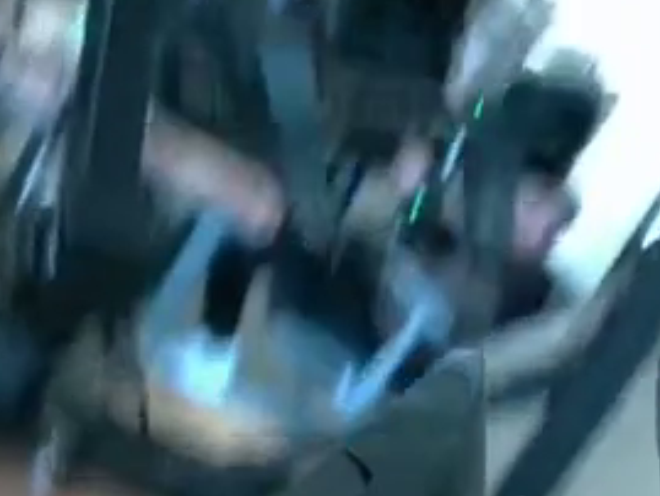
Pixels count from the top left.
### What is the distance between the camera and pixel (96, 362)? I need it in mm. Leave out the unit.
600

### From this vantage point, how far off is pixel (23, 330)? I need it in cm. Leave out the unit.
56.1

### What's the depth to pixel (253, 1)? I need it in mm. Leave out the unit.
333

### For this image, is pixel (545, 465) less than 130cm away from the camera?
yep

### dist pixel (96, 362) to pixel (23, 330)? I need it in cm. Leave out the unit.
5.8

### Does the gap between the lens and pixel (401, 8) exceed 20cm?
yep

